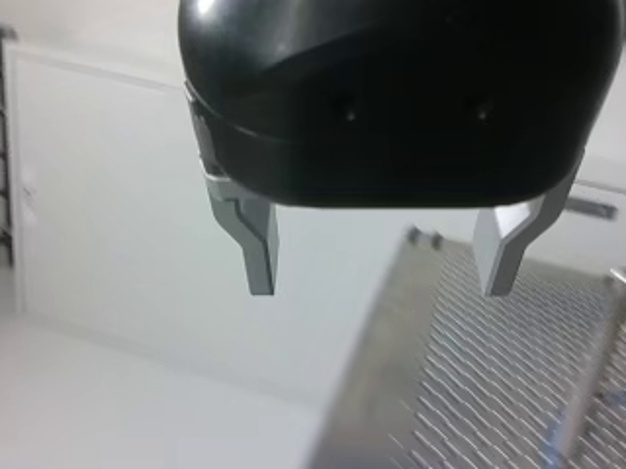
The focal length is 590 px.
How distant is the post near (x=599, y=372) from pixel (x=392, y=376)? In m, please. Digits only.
0.19
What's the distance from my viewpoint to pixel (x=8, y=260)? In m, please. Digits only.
1.86
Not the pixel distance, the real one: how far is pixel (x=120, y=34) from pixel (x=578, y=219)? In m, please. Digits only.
1.20
